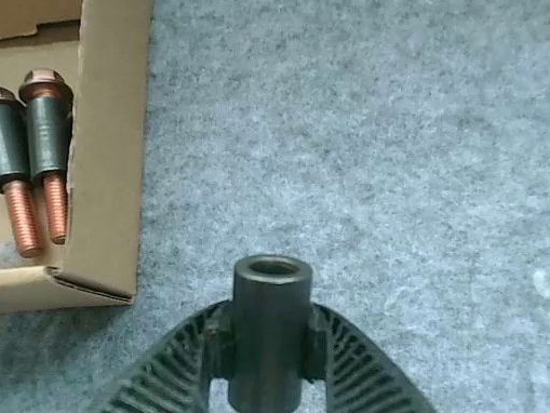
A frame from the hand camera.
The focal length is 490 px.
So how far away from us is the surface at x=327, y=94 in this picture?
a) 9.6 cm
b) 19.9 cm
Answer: b
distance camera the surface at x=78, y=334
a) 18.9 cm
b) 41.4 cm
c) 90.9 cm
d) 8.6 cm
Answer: a
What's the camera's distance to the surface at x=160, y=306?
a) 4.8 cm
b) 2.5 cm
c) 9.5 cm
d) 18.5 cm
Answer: d
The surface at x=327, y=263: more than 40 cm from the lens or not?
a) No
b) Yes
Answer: a
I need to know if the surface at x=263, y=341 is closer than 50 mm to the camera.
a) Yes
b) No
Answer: b
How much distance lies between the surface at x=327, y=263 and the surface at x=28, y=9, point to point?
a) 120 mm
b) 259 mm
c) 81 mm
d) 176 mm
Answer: d
